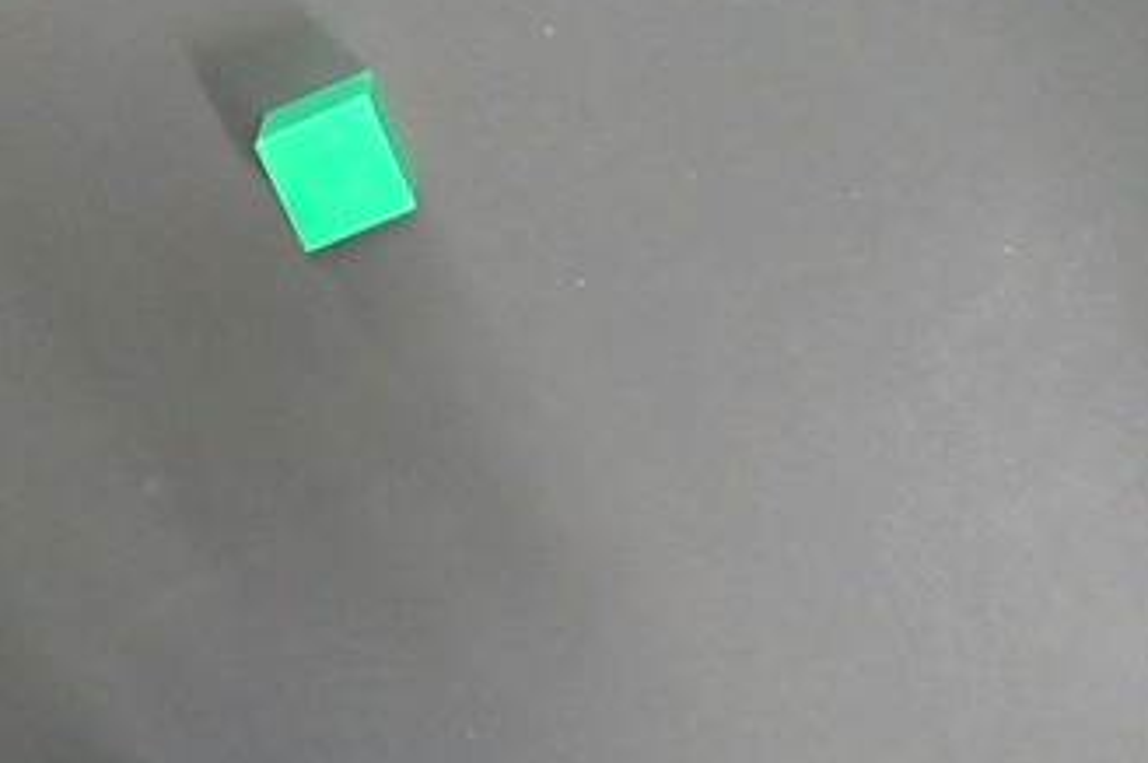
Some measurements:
> Estimate the green cube at x=330, y=152's real width, not how big it looks in the image. (in millimeters)
around 37 mm
> the depth at the green cube at x=330, y=152? (in millimeters)
around 380 mm
